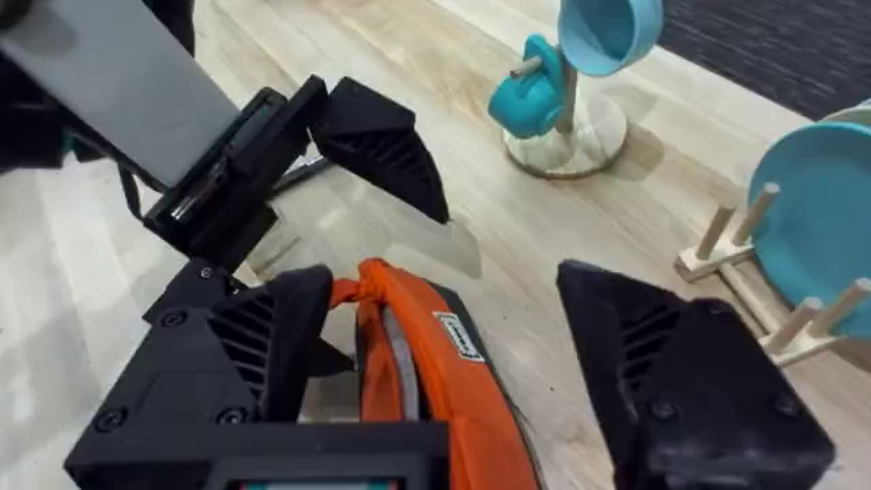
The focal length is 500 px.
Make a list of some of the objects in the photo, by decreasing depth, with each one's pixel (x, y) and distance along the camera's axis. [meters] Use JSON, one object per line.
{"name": "wooden mug stand", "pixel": [589, 132], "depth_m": 0.404}
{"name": "blue mug", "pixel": [527, 106], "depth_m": 0.340}
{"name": "blue mug", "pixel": [596, 37], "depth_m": 0.322}
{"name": "wooden mug stand", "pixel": [804, 332], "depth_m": 0.283}
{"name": "blue plate", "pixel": [814, 238], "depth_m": 0.273}

